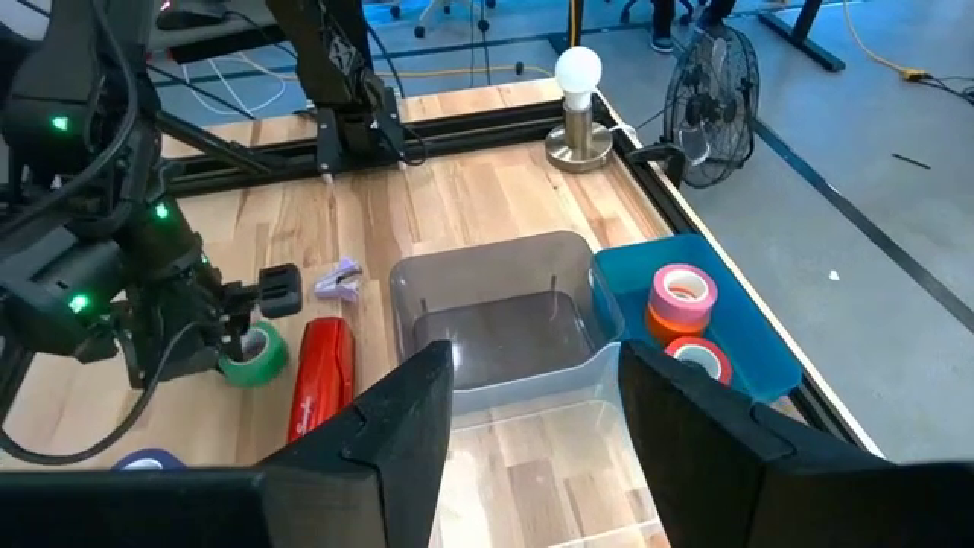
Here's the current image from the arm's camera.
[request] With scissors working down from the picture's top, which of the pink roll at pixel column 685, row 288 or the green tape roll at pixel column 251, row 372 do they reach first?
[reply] the pink roll
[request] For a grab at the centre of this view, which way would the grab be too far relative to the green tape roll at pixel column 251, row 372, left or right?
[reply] right
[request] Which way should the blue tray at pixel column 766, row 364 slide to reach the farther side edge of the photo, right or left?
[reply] left
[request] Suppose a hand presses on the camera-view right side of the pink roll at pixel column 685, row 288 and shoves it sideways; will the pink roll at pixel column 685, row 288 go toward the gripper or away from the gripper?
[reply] toward the gripper
